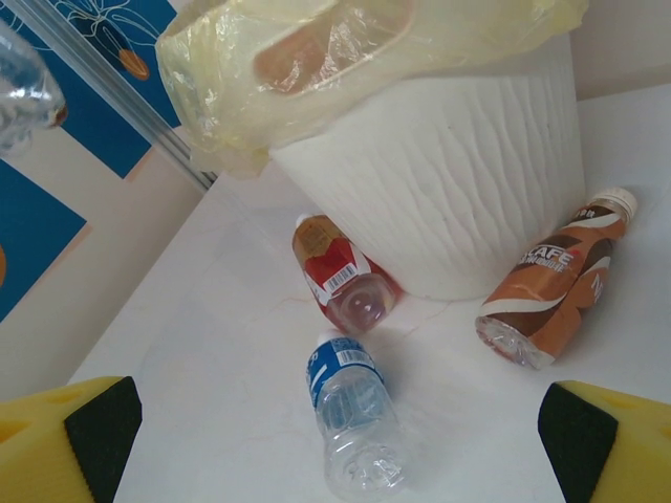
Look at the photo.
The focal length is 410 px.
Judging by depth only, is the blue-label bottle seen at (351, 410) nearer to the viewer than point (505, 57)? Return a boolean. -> false
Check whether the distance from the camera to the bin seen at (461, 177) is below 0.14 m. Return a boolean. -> false
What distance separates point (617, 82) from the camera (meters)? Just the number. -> 0.428
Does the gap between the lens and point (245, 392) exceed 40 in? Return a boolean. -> false
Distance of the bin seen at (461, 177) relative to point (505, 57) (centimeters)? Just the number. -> 8.3
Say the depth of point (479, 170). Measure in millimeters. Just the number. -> 264
